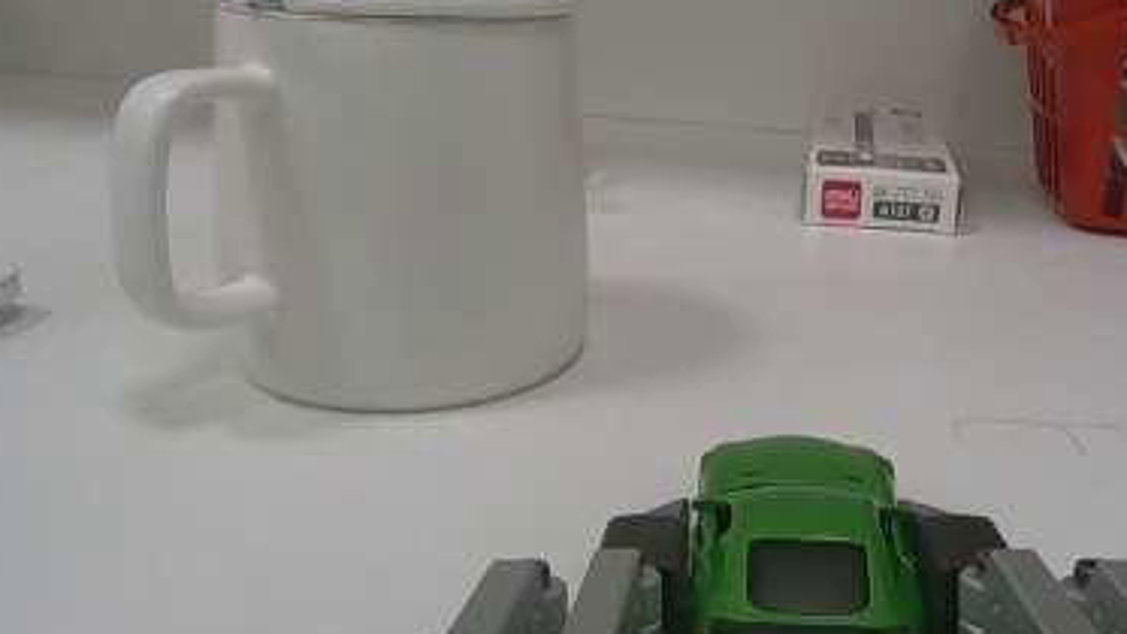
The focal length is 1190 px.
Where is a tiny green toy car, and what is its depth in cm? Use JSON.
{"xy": [802, 541], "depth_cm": 18.7}
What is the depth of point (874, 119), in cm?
53.8
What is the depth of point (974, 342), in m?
0.332
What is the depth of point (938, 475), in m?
0.251
